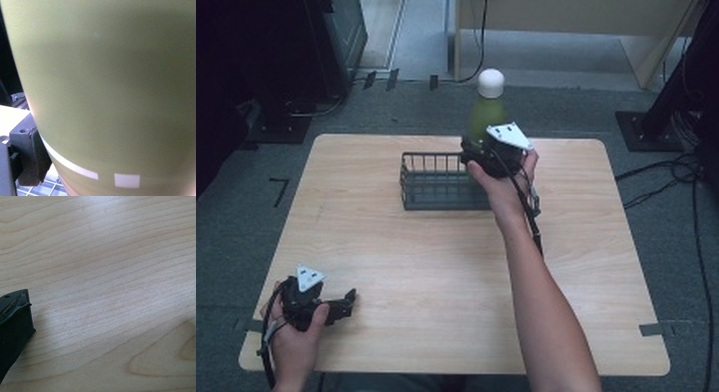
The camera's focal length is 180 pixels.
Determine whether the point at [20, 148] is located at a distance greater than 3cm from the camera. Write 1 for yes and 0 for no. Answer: 1
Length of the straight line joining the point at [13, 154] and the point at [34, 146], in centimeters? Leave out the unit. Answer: 0.8
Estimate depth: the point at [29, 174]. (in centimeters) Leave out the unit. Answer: 7.8
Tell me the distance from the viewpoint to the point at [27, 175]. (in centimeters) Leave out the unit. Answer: 7.8
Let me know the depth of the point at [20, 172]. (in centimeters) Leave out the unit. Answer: 7.5
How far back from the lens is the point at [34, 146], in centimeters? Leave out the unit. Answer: 7.3
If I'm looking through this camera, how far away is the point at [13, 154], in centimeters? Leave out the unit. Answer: 7.2
